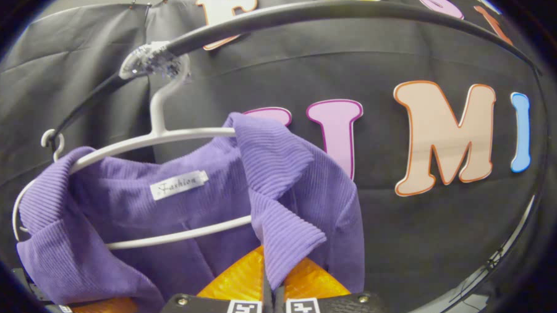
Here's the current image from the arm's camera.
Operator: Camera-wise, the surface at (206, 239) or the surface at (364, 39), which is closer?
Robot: surface at (206, 239)
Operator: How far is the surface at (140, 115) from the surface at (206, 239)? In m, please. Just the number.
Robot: 0.518
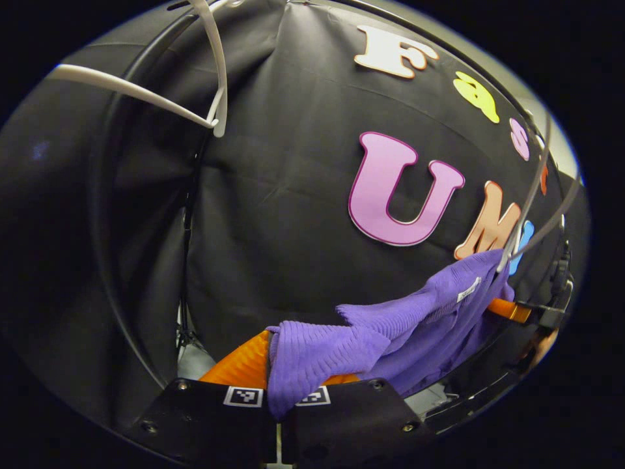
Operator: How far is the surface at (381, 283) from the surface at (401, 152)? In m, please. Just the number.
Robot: 0.405
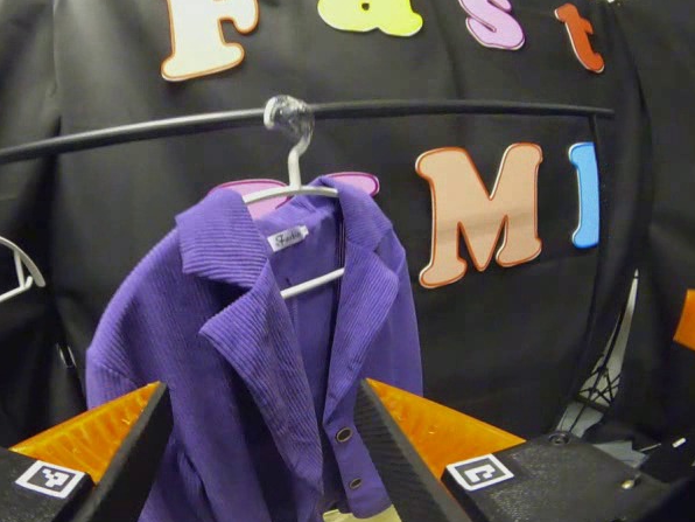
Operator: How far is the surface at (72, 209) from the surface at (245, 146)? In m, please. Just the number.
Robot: 0.359
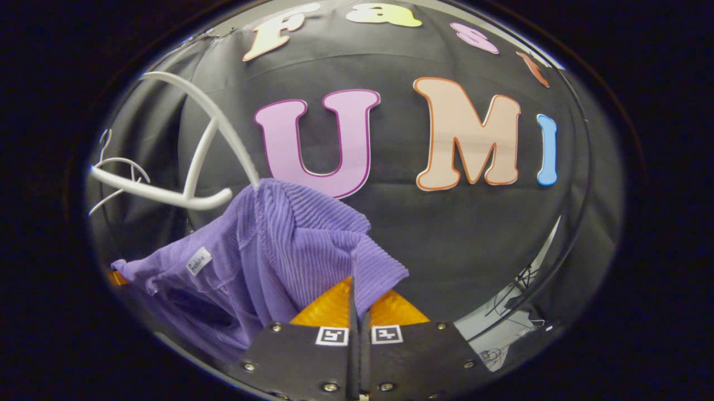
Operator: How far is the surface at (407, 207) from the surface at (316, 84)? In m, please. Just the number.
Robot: 0.401
